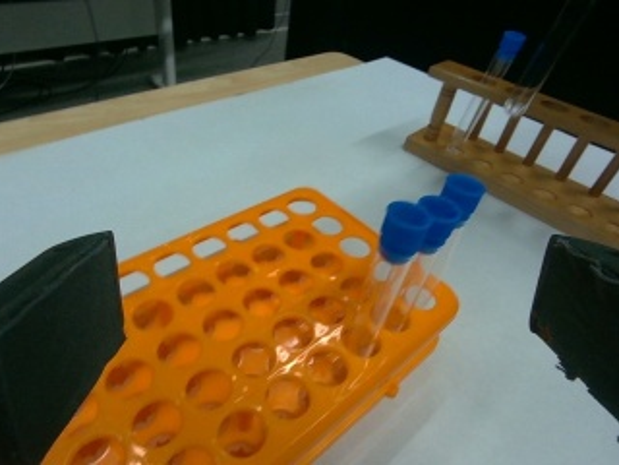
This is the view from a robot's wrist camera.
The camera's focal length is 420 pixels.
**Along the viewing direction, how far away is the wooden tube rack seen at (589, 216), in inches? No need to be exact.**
14 inches

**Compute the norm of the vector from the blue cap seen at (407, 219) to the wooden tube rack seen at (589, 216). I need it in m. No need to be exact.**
0.29 metres

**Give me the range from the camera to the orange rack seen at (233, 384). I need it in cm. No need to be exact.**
17 centimetres

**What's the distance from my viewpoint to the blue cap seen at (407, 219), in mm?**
150 millimetres

